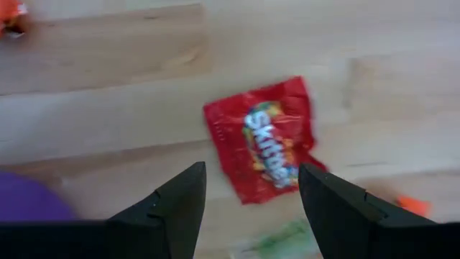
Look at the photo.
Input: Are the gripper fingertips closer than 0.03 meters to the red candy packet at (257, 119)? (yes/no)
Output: no
